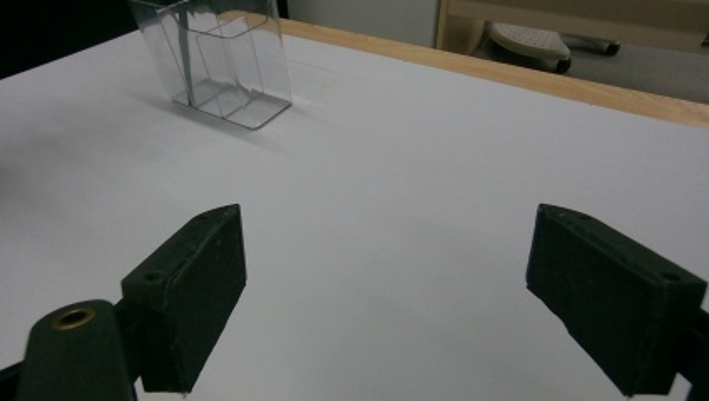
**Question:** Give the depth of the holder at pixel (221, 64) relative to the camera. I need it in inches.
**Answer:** 11.8

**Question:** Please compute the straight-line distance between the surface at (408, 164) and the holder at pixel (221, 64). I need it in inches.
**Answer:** 6.9

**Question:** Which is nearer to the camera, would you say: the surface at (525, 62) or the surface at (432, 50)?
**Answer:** surface at (432, 50)

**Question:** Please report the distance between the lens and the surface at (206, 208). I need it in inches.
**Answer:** 10.5

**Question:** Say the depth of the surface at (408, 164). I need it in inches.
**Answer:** 11.6

